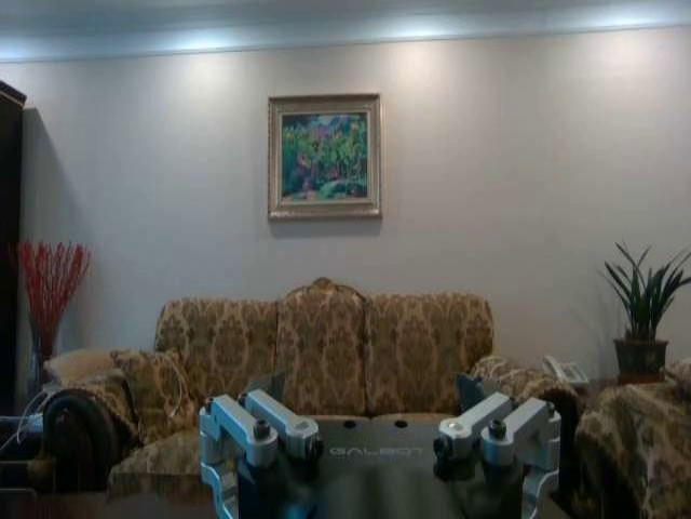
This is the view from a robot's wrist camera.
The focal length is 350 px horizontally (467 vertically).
What's the camera depth reading for the spot at (546,24)? 7.9 ft.
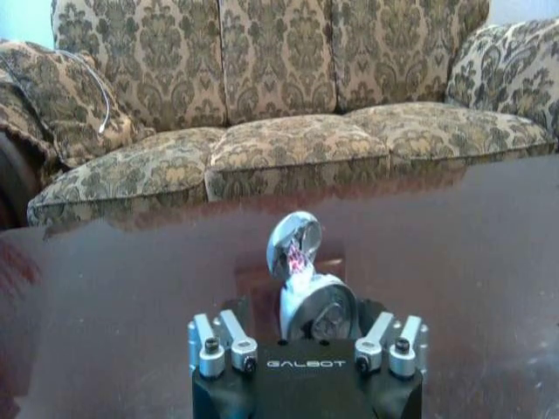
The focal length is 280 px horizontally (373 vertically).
What's the camera depth reading for the spot at (199,99)? 4.3 ft.
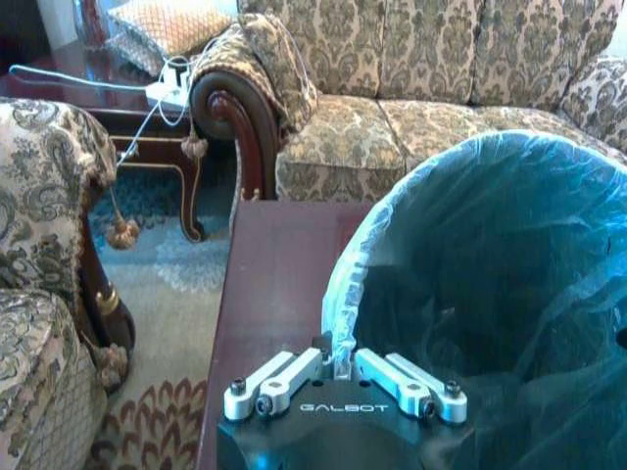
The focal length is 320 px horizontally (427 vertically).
What's the camera depth reading for the spot at (469,218)? 0.9 ft.
